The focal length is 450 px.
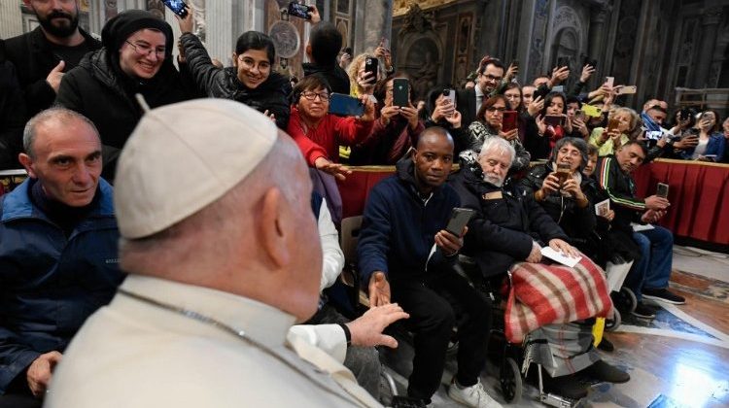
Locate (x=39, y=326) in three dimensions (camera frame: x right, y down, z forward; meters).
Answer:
(-1.29, 0.49, 1.78)

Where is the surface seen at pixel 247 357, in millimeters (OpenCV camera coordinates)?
(-182, 238, 697)

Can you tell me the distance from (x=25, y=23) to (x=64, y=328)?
8.47 m

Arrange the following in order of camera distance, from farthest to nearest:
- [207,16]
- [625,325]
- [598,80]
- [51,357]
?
1. [598,80]
2. [207,16]
3. [625,325]
4. [51,357]

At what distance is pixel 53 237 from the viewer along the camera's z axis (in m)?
1.79

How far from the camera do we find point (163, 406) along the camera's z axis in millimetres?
609

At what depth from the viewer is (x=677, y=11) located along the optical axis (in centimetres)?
1591

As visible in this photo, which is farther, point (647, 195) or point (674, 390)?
point (647, 195)

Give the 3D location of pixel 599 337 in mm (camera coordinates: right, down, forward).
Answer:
(1764, 1004, 3365)

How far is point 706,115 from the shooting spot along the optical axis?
726cm

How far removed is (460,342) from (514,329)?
38cm

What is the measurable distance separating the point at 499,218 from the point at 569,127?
111 inches

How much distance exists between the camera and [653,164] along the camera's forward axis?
6.75 meters

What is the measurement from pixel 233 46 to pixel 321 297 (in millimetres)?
5342

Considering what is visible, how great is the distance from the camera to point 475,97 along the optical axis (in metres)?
4.99

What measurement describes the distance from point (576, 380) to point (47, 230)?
3162 millimetres

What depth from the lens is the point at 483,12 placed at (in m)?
13.9

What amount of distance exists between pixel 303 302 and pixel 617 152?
16.6 feet

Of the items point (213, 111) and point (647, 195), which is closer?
point (213, 111)

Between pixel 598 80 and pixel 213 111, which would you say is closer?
pixel 213 111

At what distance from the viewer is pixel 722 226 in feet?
21.1

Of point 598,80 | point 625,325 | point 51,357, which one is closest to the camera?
point 51,357

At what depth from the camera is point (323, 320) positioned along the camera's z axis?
7.88 feet
